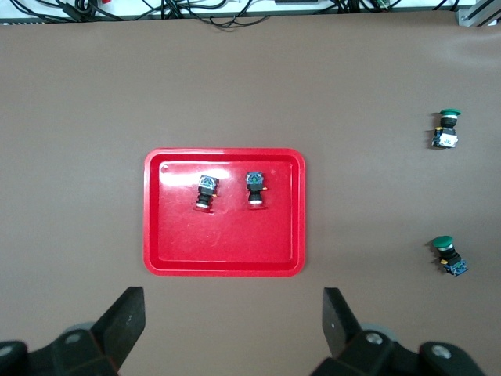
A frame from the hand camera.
> 100 millimetres wide hole, the red tray pass or not
No
> Work out how far the red tray is from the camera's viewpoint. (Unit: mm) Just the number.
654
